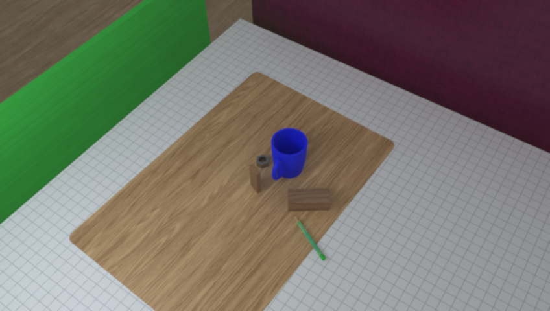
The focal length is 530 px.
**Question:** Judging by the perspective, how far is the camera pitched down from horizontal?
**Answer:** 52°.

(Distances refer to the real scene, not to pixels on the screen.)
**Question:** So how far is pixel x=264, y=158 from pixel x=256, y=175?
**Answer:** 4.2 inches.

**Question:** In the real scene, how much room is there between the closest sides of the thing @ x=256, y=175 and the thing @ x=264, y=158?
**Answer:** 1.6 inches.

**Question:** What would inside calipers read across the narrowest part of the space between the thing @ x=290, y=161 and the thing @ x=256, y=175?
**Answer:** 1.0 inches.

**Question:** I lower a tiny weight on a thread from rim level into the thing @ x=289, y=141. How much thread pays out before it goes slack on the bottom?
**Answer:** 3.2 inches.

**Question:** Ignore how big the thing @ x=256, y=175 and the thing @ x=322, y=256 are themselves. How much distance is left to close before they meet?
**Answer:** 3.7 inches.

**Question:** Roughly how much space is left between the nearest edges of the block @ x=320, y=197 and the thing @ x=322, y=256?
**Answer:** 0.6 inches.

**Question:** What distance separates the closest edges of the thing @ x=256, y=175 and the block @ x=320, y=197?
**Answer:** 2.2 inches.

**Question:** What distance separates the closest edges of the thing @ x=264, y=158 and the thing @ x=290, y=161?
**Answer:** 0.5 inches.

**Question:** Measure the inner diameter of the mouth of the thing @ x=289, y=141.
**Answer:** 2.6 inches.

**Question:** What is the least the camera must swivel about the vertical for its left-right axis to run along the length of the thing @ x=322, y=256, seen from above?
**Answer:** 60°.

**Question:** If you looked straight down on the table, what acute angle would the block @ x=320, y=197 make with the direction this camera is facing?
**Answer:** 90°.

